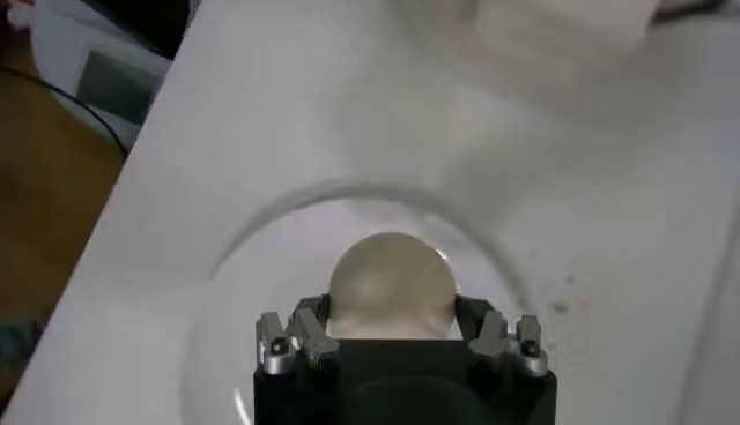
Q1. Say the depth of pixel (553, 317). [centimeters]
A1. 38.8 centimeters.

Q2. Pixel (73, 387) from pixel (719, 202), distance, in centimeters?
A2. 67.3 centimeters.

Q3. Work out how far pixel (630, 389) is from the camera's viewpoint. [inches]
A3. 15.3 inches.

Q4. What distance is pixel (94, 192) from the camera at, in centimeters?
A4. 106.9 centimeters.

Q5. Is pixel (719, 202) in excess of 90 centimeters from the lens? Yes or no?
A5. No.

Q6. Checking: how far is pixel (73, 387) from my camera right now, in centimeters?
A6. 34.9 centimeters.

